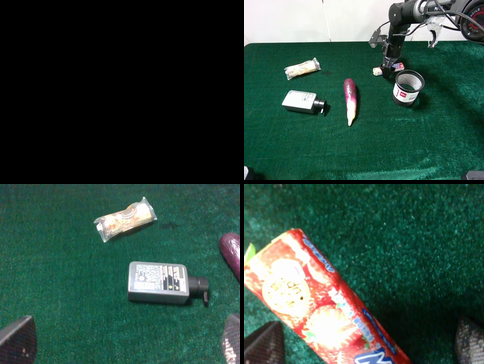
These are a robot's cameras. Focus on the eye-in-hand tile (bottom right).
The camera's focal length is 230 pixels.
1. Distance of the pack located at (315,308) from the gripper fingertips? Tell me briefly.
Close to 38 millimetres.
